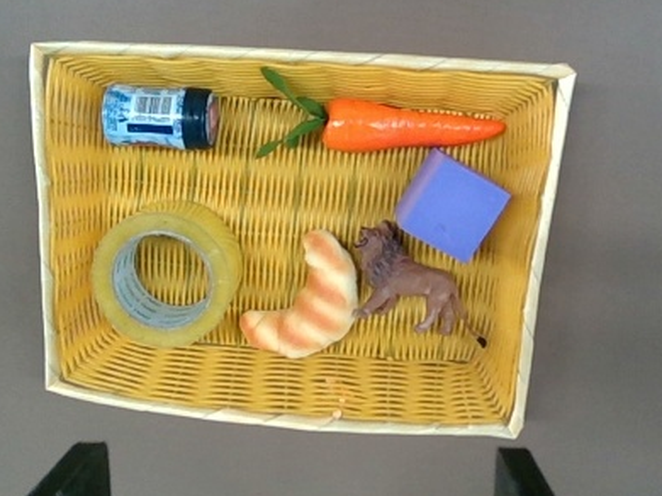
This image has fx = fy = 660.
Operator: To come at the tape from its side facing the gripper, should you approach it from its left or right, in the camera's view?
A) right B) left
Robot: A
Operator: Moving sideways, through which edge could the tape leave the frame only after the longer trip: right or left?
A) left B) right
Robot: B
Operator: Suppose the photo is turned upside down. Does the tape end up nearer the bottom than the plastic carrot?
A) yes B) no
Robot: B
